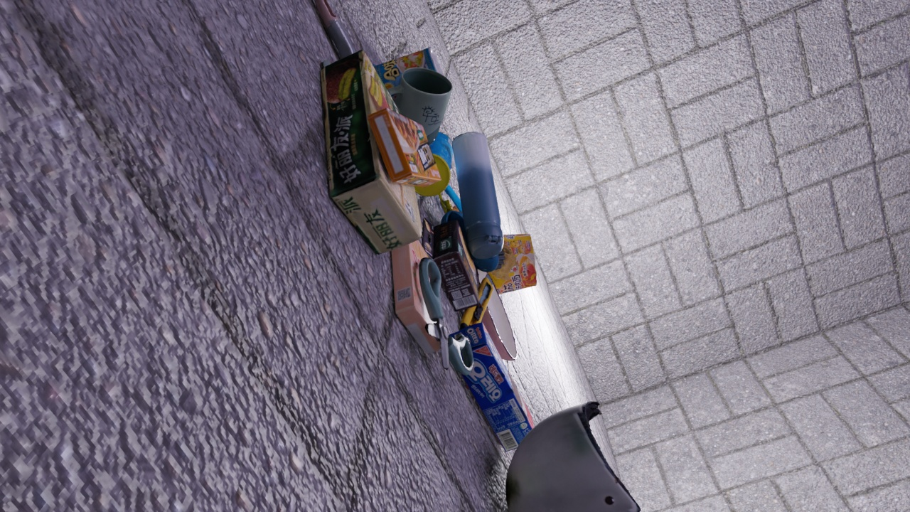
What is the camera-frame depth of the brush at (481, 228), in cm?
121.9
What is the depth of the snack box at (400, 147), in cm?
74.2
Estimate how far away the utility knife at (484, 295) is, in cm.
107.0
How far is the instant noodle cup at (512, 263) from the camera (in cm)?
133.4
